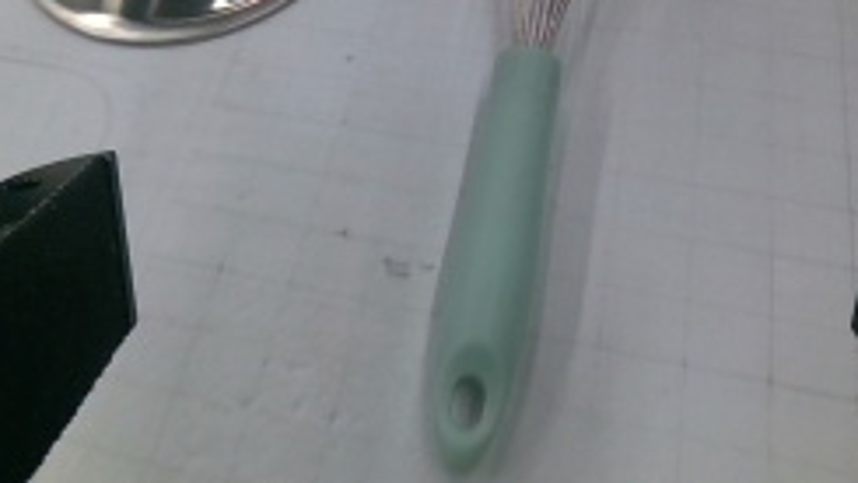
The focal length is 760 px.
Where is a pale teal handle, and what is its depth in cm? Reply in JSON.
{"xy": [495, 239], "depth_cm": 21.8}
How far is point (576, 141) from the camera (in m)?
0.26
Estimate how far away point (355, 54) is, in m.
0.28
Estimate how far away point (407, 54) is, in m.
0.28
